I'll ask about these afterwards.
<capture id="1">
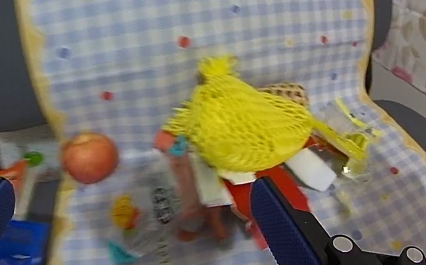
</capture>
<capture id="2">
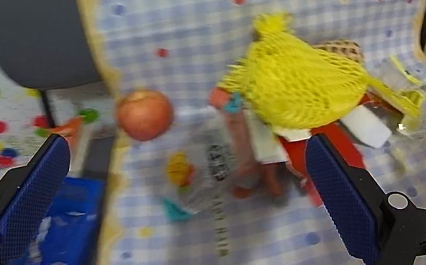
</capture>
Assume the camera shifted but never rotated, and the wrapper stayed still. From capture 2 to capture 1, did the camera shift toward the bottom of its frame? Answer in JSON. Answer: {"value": "no"}
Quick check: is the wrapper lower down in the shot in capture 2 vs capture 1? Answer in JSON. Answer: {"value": "no"}
